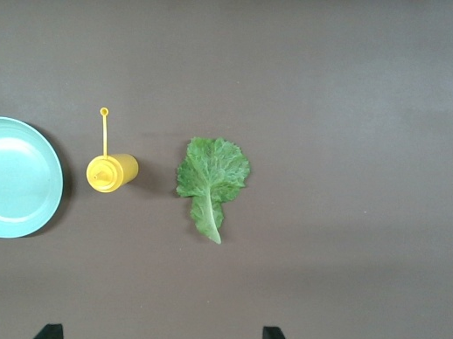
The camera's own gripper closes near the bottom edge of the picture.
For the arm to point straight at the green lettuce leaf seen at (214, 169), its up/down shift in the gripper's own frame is 3.2 inches up.
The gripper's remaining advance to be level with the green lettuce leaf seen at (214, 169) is 15.7 inches.
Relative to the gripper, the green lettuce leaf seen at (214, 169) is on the right.
